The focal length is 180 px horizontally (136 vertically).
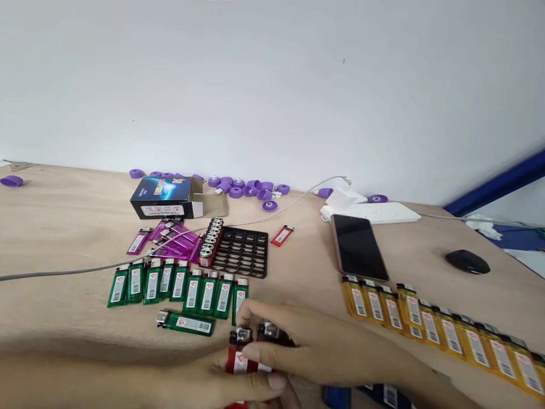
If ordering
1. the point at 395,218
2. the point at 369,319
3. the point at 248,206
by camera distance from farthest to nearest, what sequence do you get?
the point at 395,218, the point at 248,206, the point at 369,319

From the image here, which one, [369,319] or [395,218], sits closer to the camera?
[369,319]

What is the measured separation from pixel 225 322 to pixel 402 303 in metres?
0.275

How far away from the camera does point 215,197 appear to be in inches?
18.49

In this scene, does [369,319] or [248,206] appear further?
[248,206]

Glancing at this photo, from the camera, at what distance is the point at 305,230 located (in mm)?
446

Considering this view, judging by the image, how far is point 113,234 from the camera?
11.55 inches

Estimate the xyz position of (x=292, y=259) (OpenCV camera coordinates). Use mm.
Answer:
(33, 140, 365)

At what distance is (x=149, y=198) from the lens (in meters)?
0.311

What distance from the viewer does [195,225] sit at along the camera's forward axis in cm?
36.6

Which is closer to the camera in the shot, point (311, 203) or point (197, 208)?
point (197, 208)

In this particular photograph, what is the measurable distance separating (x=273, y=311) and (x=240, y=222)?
0.241m

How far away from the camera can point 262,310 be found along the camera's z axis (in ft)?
0.643

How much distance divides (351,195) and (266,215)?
206 millimetres

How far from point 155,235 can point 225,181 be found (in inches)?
10.93

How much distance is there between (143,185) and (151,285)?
26.6cm

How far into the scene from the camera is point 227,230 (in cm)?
37.8

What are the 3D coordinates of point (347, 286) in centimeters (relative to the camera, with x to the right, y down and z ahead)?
(11.7, 18.2, 34.5)

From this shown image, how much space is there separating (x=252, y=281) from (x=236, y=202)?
25.3 cm

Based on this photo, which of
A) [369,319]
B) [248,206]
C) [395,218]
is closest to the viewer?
[369,319]

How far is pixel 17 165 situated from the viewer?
1.231 ft

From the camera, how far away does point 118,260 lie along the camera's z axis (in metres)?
0.262

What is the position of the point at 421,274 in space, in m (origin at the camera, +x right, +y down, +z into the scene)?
(0.257, 0.169, 0.416)
